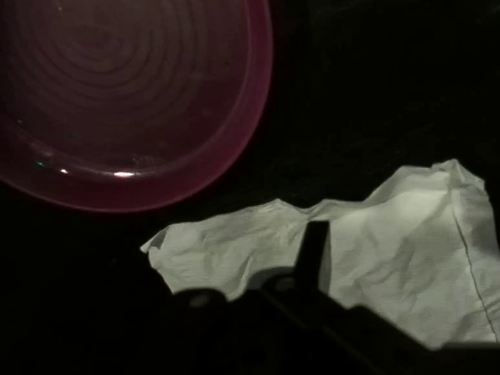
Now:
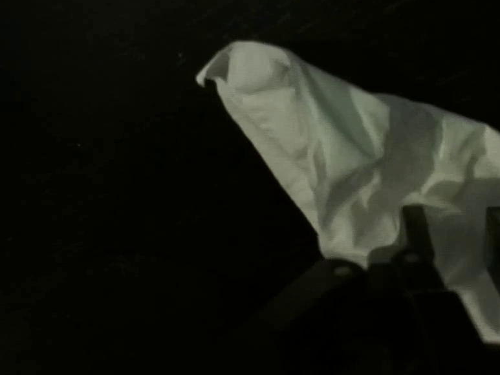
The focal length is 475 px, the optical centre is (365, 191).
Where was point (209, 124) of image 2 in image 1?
[127, 298]
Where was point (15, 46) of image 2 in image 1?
out of view
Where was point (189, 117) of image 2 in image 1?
[114, 294]
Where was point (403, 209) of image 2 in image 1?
moved
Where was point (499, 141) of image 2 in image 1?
hidden
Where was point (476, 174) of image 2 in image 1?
hidden
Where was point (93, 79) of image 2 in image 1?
[49, 269]
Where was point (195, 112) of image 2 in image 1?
[118, 291]
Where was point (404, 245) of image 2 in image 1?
on the gripper
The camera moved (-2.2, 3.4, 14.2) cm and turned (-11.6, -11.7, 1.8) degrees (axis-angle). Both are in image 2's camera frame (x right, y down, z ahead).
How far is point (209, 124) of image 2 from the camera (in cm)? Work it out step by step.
Same point in image 1: (127, 298)
Lens distortion: small
Without the rotation = (127, 298) rotated by (11.6, 11.7, -1.8) degrees = (244, 201)
Disparity in y = 201 − 124 = 77 px
Pixels from centre = 201 − 191 = 10 px
Depth = (focal length × move down − pixels from centre × move ahead) ÷ disparity = (475 × 3.4 − 10 × 14.2) ÷ 77 = (1615 − 142) ÷ 77 = 1473 ÷ 77 = 19.1 cm
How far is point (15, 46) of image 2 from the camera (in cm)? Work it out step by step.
Same point in image 1: out of view, so can't triangulate
Depth by eye ≈ 18.9 cm
